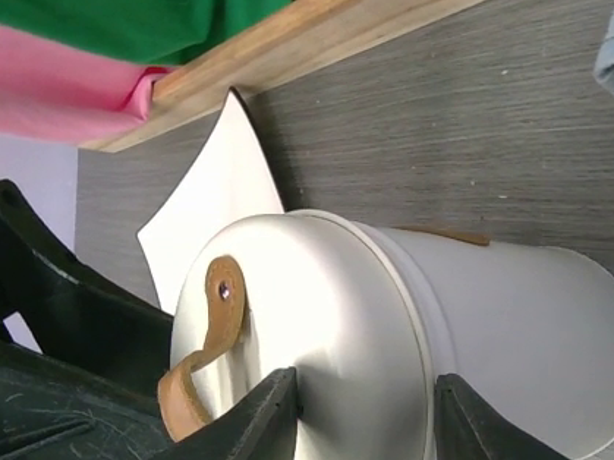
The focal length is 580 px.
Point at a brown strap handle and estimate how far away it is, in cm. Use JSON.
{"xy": [186, 416], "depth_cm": 15.0}
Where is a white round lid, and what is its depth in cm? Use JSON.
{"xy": [333, 315], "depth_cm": 13.9}
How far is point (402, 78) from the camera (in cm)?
34.2
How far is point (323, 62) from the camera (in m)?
0.386
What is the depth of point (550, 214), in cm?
27.5
